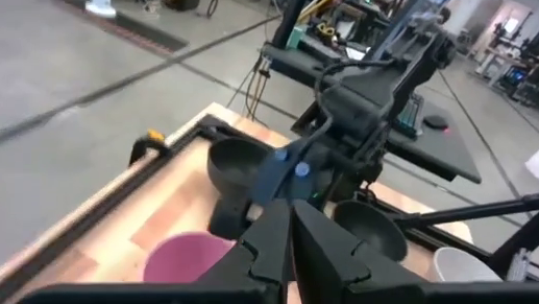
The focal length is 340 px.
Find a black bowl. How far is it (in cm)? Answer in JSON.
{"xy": [359, 218], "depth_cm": 66.8}
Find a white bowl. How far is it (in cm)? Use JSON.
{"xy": [457, 266], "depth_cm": 64.9}
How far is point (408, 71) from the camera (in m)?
0.404
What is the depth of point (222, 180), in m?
0.609
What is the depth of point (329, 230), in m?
0.080
